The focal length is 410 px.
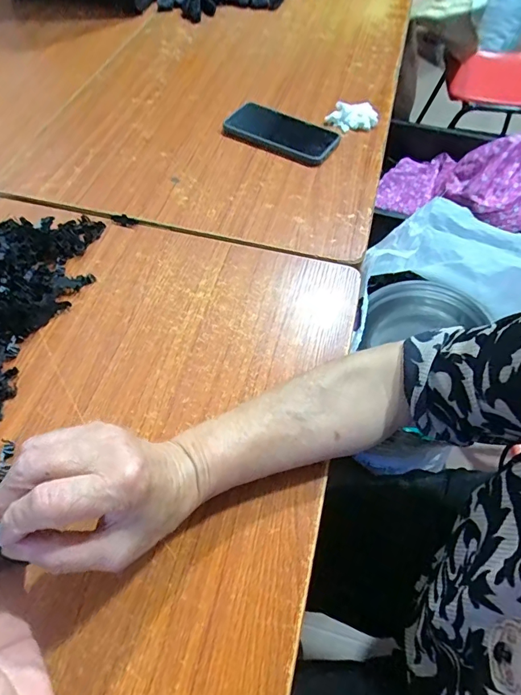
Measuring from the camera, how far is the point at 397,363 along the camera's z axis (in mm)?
342

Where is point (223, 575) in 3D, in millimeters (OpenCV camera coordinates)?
(-28, 174, 312)

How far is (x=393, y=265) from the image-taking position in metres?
0.635

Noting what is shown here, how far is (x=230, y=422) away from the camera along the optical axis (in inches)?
12.66

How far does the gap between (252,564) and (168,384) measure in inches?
6.88

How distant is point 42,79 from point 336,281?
65.7cm

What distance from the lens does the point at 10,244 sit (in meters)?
0.458

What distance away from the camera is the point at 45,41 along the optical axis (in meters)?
0.780

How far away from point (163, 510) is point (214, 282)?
268 millimetres

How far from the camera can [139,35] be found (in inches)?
31.97

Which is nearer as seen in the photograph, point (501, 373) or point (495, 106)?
point (501, 373)

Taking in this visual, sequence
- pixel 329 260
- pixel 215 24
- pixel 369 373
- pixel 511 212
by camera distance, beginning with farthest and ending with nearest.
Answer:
pixel 511 212, pixel 215 24, pixel 329 260, pixel 369 373

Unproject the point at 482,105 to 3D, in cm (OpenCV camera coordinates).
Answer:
(75.3, -82.0, 138.9)

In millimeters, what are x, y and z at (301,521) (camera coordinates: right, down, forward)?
(33, 141, 332)

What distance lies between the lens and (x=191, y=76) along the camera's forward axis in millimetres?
735

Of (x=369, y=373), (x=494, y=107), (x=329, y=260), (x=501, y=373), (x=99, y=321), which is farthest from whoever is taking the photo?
(x=494, y=107)

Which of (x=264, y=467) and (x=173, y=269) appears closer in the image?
(x=264, y=467)

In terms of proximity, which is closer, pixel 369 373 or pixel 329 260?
pixel 369 373

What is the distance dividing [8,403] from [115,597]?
0.661 ft

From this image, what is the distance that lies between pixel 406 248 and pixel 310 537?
36.5 cm

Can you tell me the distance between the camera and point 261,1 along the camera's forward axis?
902 millimetres

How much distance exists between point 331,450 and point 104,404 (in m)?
0.214

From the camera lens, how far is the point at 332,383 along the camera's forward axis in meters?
0.340
